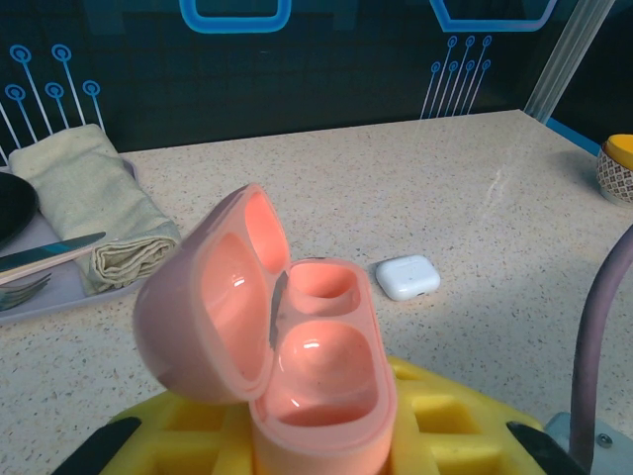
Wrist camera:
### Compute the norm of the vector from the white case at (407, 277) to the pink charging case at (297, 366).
31.5 centimetres

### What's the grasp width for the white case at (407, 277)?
4.2 centimetres

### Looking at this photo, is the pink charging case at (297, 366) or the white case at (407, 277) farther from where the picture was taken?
the white case

